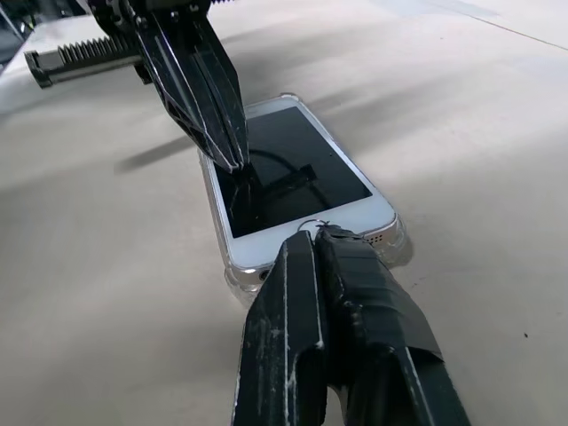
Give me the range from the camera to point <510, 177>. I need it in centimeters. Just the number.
12.7
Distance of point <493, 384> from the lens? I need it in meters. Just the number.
0.079
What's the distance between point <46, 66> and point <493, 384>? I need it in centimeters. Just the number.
19.1
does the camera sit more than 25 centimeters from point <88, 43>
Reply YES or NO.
NO
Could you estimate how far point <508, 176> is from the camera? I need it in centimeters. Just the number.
12.8
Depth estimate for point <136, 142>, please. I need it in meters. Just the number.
0.186
